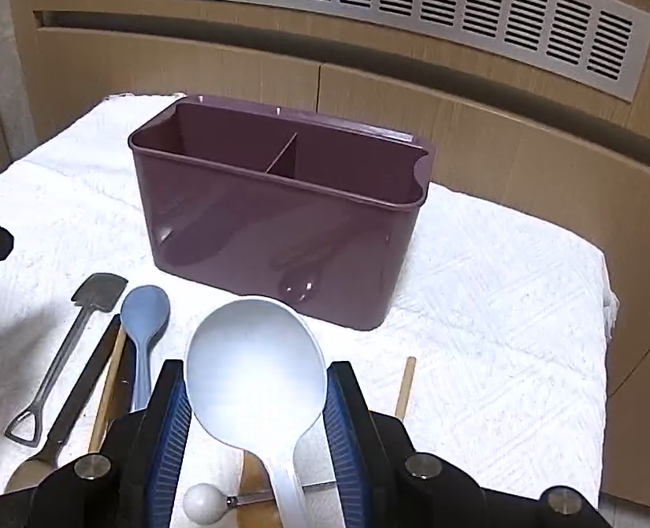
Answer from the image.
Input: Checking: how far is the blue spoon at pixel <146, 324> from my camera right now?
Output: The blue spoon at pixel <146, 324> lies at roughly 11.8 in from the camera.
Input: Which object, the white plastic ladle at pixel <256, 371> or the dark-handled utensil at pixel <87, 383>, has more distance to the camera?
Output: In terms of distance to the camera, between the white plastic ladle at pixel <256, 371> and the dark-handled utensil at pixel <87, 383> the larger belongs to the dark-handled utensil.
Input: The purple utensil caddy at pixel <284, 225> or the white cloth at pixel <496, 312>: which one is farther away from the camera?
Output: Depth comparison of the purple utensil caddy at pixel <284, 225> and the white cloth at pixel <496, 312>: the farther is the white cloth.
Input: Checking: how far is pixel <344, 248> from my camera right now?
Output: The camera is separated from pixel <344, 248> by 11.3 in.
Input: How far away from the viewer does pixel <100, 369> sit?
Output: From the viewpoint of this photo, pixel <100, 369> is 11.1 in away.
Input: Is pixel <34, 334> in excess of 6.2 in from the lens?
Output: Yes.
